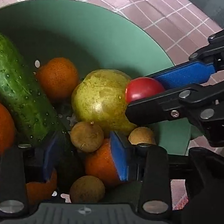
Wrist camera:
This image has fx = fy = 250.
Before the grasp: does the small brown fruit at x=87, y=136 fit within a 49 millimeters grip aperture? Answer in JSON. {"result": true}
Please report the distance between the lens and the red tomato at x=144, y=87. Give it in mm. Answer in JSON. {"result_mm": 165}
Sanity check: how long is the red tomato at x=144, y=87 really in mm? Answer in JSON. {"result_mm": 25}
